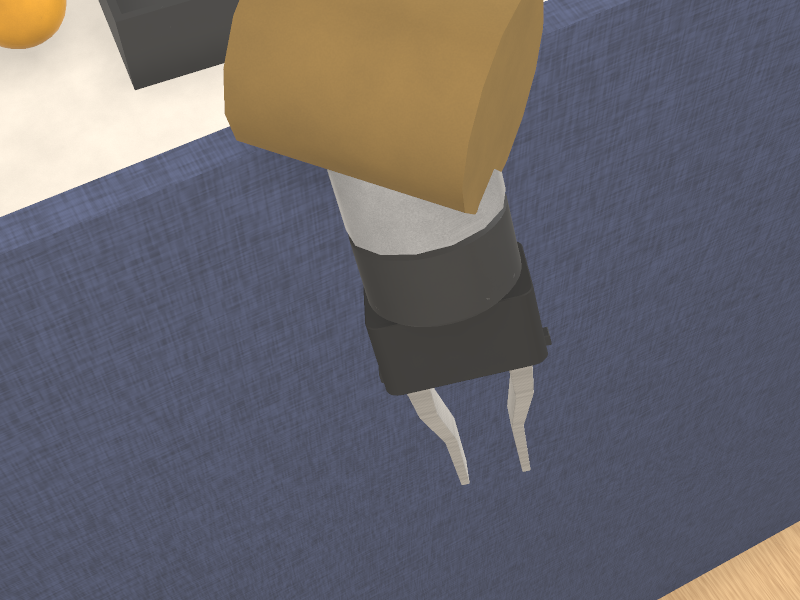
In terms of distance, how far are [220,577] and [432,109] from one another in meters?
0.526

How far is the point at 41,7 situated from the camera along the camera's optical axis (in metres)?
0.976

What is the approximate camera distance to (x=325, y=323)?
0.691 m

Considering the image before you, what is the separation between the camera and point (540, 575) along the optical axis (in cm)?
128.0

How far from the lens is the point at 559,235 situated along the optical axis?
74.6 centimetres

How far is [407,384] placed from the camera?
574mm

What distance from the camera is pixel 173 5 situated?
0.940 meters

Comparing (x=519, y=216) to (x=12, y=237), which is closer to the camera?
(x=12, y=237)

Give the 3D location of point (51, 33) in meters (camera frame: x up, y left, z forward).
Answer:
(0.221, 0.289, 1.002)

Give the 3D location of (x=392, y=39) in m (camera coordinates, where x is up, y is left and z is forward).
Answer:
(0.100, 0.003, 0.464)

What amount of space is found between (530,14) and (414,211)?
9.3 cm

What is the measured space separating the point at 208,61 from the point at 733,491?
79.6 centimetres

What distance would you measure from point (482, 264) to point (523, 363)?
64mm

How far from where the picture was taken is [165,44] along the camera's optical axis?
0.968 metres

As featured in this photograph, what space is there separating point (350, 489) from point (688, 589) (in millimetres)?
910

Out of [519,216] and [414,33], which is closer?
[414,33]

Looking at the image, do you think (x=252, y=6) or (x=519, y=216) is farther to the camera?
(x=519, y=216)

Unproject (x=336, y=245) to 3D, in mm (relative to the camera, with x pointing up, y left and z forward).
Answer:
(29, 33, 638)

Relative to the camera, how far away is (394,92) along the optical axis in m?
0.465

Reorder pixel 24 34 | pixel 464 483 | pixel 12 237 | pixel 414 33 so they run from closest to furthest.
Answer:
pixel 414 33 → pixel 12 237 → pixel 464 483 → pixel 24 34

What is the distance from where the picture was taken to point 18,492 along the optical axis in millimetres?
669

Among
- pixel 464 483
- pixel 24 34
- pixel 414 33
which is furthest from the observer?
pixel 24 34

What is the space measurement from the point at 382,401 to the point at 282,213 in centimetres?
23.6
